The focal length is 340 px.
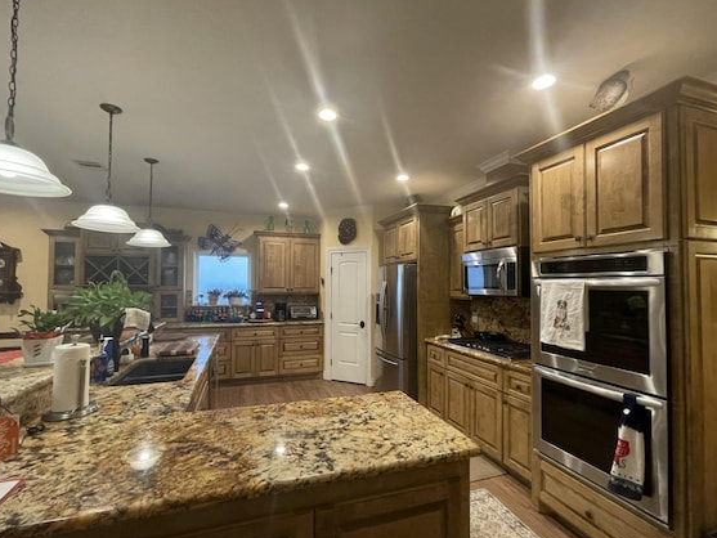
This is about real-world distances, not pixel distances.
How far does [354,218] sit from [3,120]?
383 cm

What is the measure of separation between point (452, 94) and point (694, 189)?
135 centimetres

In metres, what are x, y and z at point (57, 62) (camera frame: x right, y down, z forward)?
(-1.66, -1.14, 1.89)

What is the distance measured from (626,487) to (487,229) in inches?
83.5

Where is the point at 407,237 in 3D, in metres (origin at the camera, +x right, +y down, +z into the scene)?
(0.60, -0.38, 4.18)

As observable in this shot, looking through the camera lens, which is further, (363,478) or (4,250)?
(4,250)

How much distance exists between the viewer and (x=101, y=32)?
1675 mm

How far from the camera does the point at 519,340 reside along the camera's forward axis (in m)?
3.32

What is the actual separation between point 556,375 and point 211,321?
4750mm

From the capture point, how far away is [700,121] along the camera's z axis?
1602mm

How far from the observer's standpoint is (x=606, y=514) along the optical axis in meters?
1.77

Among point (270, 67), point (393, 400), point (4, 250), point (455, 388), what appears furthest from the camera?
point (4, 250)

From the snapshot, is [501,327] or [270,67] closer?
[270,67]

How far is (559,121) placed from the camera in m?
2.53

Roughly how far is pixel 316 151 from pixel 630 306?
2574 mm

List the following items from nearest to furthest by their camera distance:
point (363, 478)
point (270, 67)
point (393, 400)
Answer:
point (363, 478) → point (393, 400) → point (270, 67)

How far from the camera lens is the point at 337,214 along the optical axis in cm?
549

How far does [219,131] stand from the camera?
2735 millimetres

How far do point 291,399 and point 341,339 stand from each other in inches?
49.7

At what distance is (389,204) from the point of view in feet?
16.8

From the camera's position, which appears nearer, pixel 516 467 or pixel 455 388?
pixel 516 467

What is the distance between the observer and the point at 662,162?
160cm

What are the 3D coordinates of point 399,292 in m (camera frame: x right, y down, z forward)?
(0.49, 0.29, 4.08)
